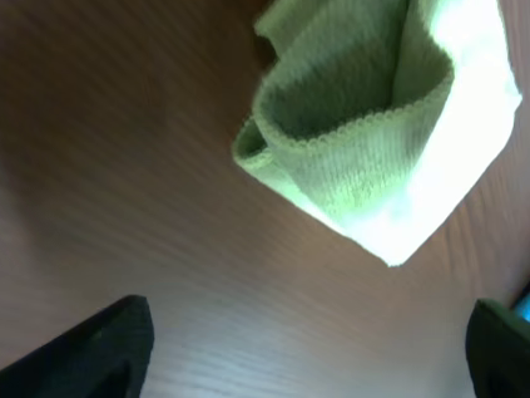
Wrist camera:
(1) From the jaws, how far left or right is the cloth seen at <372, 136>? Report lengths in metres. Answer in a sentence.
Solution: The left-right offset of the cloth seen at <372, 136> with respect to the end effector is 0.02 metres right.
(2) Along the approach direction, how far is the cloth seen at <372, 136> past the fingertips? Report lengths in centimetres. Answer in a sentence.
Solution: The approach depth from the fingertips to the cloth seen at <372, 136> is about 4 centimetres.
